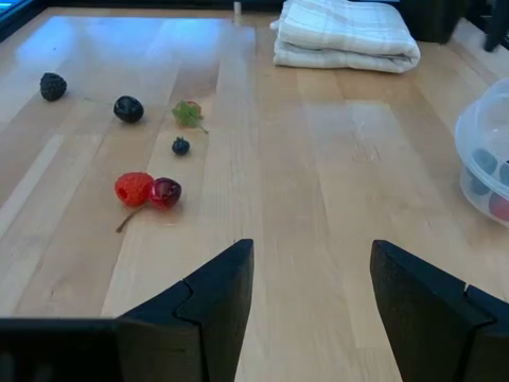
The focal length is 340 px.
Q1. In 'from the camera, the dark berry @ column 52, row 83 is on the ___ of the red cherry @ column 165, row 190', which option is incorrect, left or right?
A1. right

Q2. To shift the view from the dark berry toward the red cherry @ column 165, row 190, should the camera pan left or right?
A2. right

